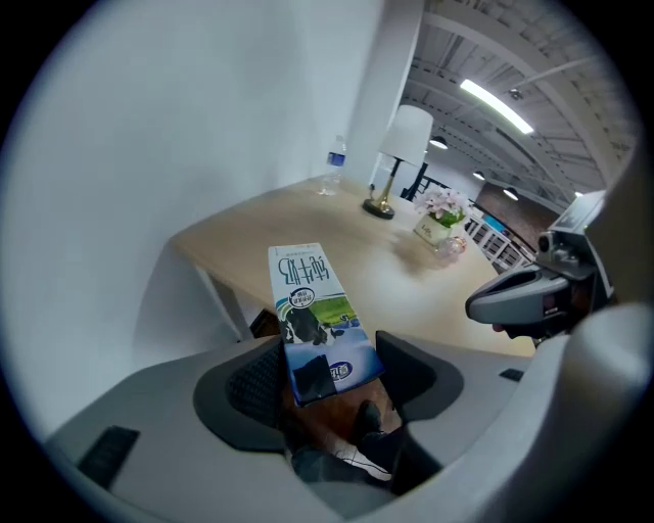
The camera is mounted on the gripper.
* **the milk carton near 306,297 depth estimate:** 4 in
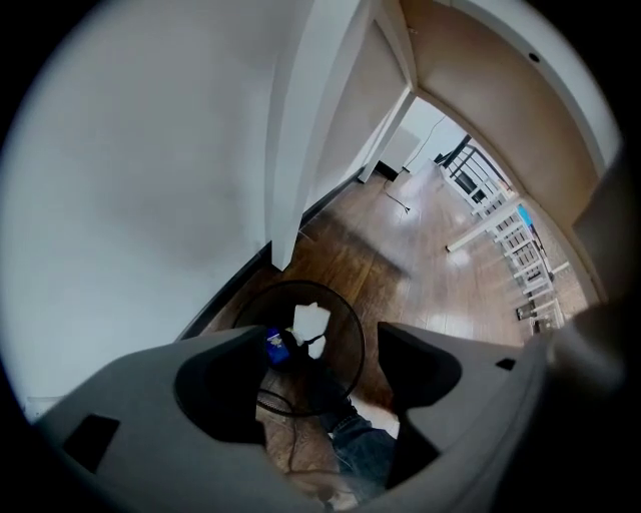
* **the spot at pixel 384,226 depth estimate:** 35 in
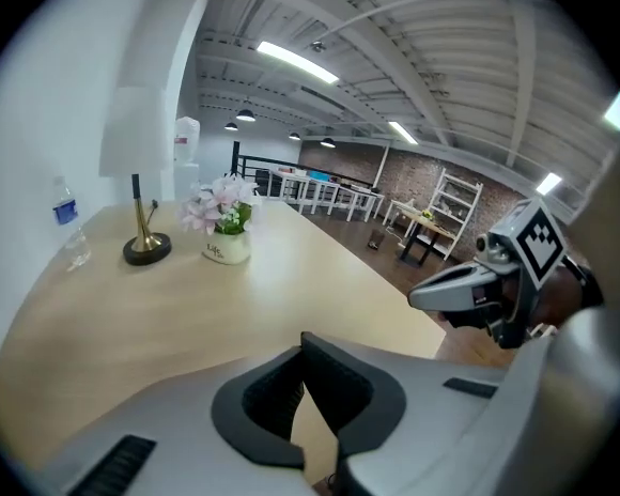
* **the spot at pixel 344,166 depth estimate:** 228 in
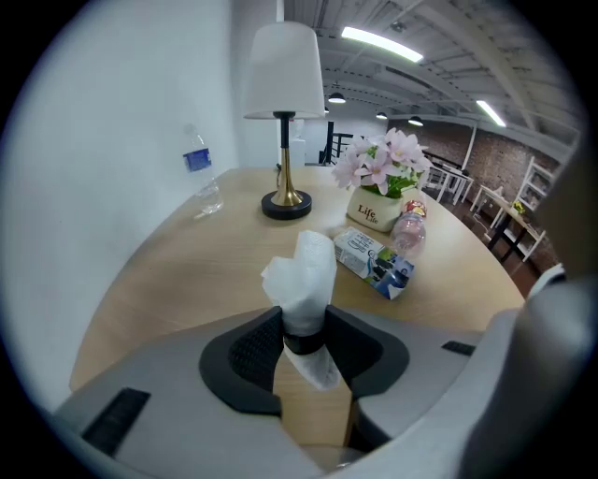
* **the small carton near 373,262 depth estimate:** 7 in
